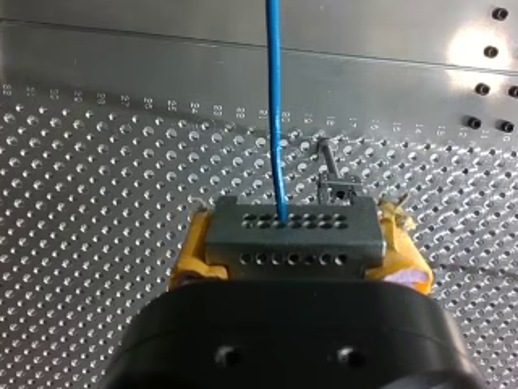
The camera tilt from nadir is 22°.
